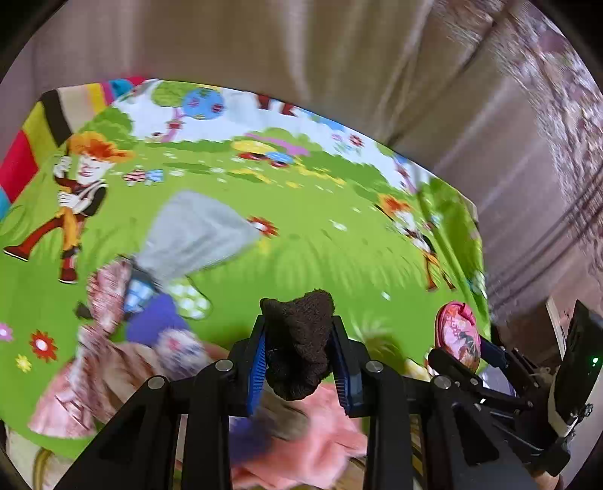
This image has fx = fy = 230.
Tell me the distance between the camera and the grey cloth located at <196, 234>. No need to be exact.
Answer:
21cm
Which is closest to the camera between the pouch located at <458, 336> and the cartoon-printed green sheet located at <320, 241>?
Answer:
the pouch
Please give distance of the pouch located at <458, 336> from the spot at <133, 227>. No need to be exact.
Answer:
34cm
the depth at the salmon cloth located at <313, 445>? No need to be exact.
Answer:
11cm
Can you estimate how far the cartoon-printed green sheet located at <320, 241> is from the grey cloth located at <196, 234>? No need to be exact.
Answer:
17cm
What's the depth to the spot at <223, 257>? No need to be exact.
Answer:
23cm
i need the depth for the spot at <176, 290>
No need to be exact.
Answer:
20cm
Distance, the spot at <158, 161> to the salmon cloth located at <313, 445>? No need to be exact.
Answer:
39cm
